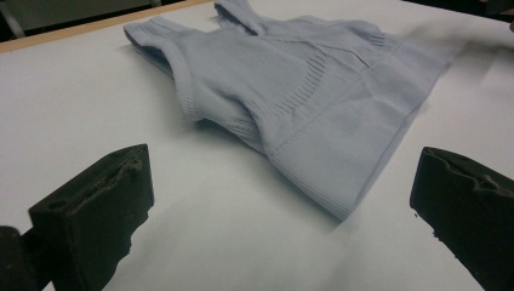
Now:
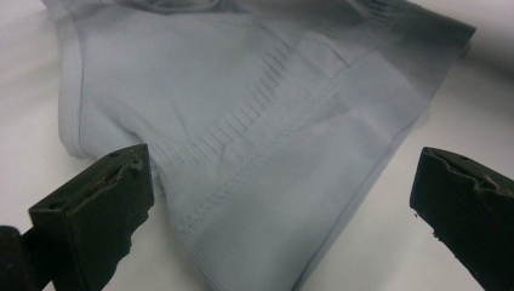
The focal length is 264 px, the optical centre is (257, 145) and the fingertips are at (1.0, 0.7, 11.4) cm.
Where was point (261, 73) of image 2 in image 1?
[307, 70]
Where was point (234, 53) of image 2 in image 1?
[287, 58]
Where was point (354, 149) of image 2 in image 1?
[381, 119]
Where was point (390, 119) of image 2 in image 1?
[403, 102]
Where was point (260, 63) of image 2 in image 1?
[306, 64]
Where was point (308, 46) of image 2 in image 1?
[339, 53]
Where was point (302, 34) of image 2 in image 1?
[334, 46]
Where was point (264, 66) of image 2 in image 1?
[309, 66]
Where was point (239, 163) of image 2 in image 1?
[306, 118]
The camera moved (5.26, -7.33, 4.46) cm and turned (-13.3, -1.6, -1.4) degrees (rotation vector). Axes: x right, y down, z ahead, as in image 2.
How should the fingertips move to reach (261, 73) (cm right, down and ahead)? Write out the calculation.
Same point in image 1: (307, 70)
Lens distortion: small
Without the rotation = (307, 70) rotated by (13.3, 1.6, 1.4) degrees = (323, -1)
Parallax in y = -1 - 73 = -74 px
Pixels from centre = -1 - 145 = -146 px
Depth = (focal length * move down - pixels from centre * move ahead) / parallax = (264 * (-7.33) - (-146) * 4.46) / (-74) = (-1935.12 - (-651.16)) / (-74) = -1283.96 / (-74) = 17.4 cm
Right of the camera = (x - centre x) * depth / focal length = (261 - 257) * 17.4 / 264 = 0.3 cm
Down from the camera = (y - centre y) * depth / focal length = (73 - 145) * 17.4 / 264 = -4.7 cm
Offset = (right, down, depth) - fingertips = (0.3, -4.7, 17.4) - (1.0, 0.7, 11.4) = (-0.7, -5.4, 6.0) cm
Would the fingertips close on that exact spot? no
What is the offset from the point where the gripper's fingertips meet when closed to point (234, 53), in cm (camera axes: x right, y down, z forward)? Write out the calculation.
Same point in image 1: (287, 58)
Lens distortion: small
Without the rotation = (287, 58) rotated by (13.3, 1.6, 1.4) degrees = (302, -17)
Parallax in y = -17 - 53 = -70 px
Pixels from centre = -17 - 145 = -162 px
Depth = (focal length * move down - pixels from centre * move ahead) / parallax = (264 * (-7.33) - (-162) * 4.46) / (-70) = (-1935.12 - (-722.52)) / (-70) = -1212.6 / (-70) = 17.3 cm
Right of the camera = (x - centre x) * depth / focal length = (234 - 257) * 17.3 / 264 = -1.5 cm
Down from the camera = (y - centre y) * depth / focal length = (53 - 145) * 17.3 / 264 = -6.0 cm
Offset = (right, down, depth) - fingertips = (-1.5, -6.0, 17.3) - (1.0, 0.7, 11.4) = (-2.5, -6.7, 5.9) cm
Would the fingertips close on that exact spot? no
